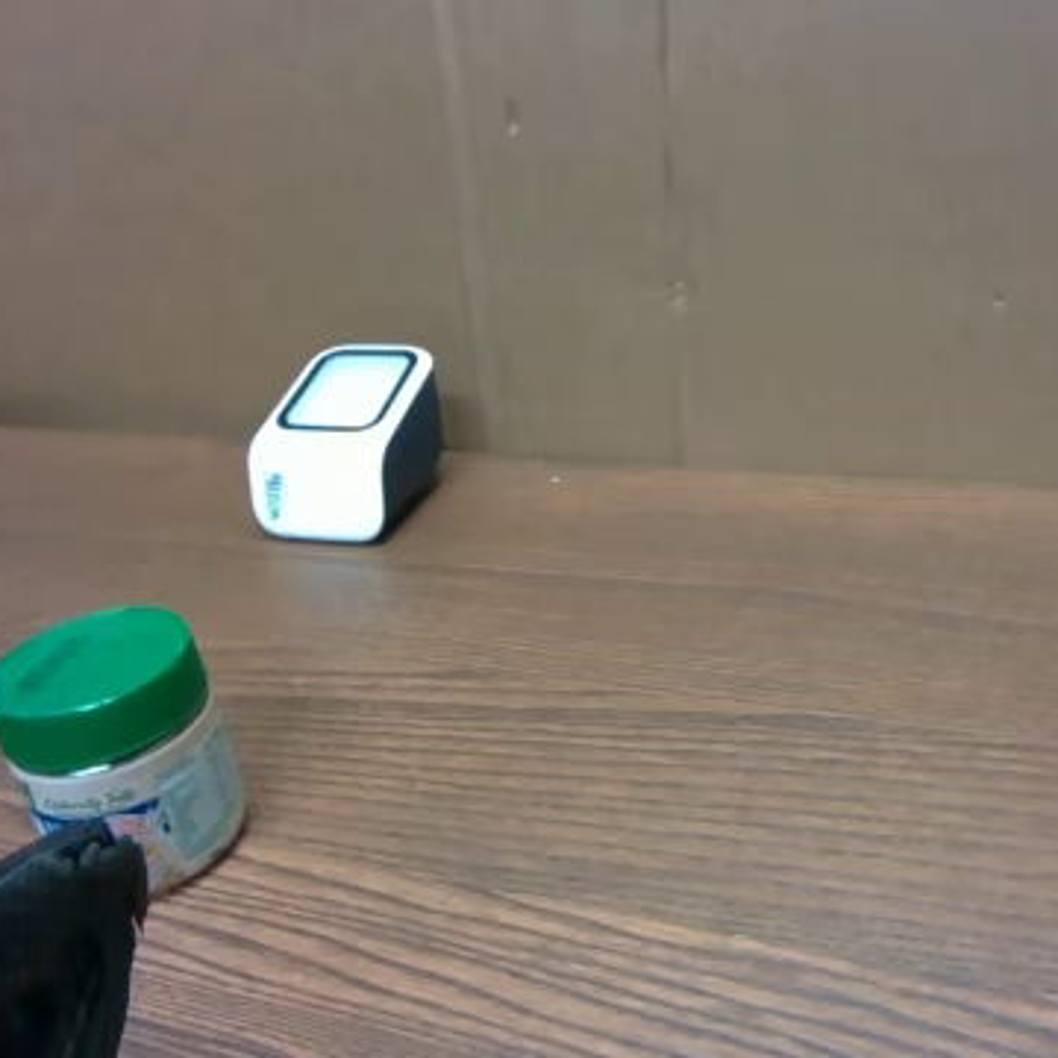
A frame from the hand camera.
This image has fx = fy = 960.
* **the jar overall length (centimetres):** 9.9
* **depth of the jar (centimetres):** 29.8
